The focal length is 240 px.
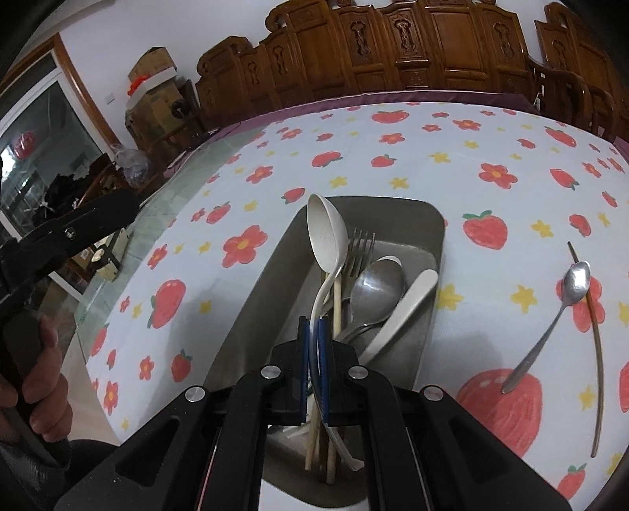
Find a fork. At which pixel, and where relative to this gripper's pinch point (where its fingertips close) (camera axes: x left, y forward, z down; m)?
(360, 248), offset (-0.043, 0.092, -0.052)

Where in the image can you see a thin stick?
[599,353]

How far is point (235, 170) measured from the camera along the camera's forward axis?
485 mm

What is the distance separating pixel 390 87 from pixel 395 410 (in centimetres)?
126.0

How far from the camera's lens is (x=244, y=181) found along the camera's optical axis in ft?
1.396

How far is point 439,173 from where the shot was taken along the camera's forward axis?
260 mm

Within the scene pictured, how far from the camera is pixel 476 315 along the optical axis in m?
0.153

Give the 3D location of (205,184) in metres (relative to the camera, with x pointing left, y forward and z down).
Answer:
(0.250, 0.503, -0.187)

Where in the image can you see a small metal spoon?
(550, 326)

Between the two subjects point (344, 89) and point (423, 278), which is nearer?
point (423, 278)

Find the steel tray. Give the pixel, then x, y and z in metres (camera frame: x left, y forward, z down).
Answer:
(267, 295), at (0.035, 0.184, 0.023)

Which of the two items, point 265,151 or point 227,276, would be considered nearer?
point 227,276

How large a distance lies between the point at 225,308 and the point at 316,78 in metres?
1.301

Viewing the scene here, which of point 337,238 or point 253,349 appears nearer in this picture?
point 337,238

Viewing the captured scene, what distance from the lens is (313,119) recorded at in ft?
1.744

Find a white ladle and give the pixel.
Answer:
(326, 236)

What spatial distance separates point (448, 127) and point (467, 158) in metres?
0.117

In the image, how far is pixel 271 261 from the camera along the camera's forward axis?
7.18 inches

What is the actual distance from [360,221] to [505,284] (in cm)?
14.2

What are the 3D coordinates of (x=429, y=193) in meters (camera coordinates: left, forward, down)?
(-0.132, 0.244, -0.081)

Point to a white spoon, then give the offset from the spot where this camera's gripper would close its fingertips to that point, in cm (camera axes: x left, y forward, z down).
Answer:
[409, 303], offset (-5.8, 1.1, -1.3)

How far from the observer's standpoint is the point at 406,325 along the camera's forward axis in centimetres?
16.8

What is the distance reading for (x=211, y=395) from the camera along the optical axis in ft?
0.226
